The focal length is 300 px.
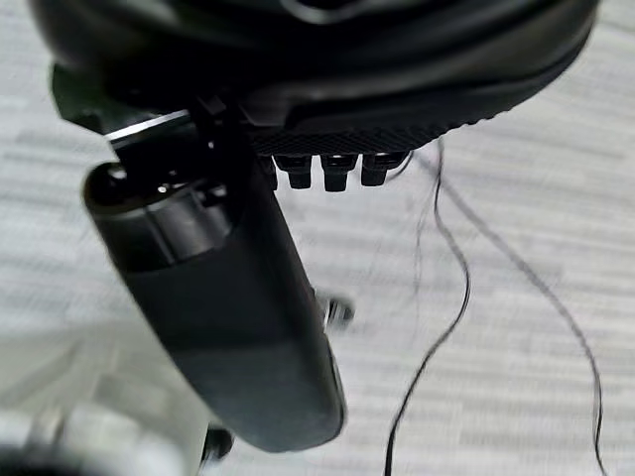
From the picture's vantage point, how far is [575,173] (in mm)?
750

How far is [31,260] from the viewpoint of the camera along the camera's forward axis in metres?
0.601

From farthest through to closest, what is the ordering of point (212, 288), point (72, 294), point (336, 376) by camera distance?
point (72, 294) > point (336, 376) > point (212, 288)

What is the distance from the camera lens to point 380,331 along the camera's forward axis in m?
0.660

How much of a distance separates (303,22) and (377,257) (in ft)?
2.150

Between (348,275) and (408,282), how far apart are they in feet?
0.450

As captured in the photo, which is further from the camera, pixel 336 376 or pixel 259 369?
pixel 336 376

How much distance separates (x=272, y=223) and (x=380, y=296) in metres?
0.633

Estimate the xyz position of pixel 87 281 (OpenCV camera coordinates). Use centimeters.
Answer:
(-46.1, 6.7, 60.4)

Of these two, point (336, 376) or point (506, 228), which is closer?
point (336, 376)

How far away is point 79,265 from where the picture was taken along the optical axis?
60.8cm

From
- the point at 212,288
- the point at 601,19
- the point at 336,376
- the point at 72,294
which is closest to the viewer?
the point at 212,288

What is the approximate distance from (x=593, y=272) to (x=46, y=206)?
123.6 centimetres

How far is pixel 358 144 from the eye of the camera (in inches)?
3.08

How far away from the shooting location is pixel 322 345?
0.296 feet

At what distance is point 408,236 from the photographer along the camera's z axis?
0.696 m

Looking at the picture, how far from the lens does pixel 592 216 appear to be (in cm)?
73.5

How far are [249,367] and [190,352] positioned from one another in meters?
0.016

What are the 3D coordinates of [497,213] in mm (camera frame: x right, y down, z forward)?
(431, -82, 716)

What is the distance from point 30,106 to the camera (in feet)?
2.148

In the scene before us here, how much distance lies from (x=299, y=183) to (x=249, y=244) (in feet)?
0.312

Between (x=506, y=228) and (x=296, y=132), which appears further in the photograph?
(x=506, y=228)

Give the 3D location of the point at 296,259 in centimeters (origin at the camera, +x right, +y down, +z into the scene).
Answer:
(-0.5, 0.3, 7.6)
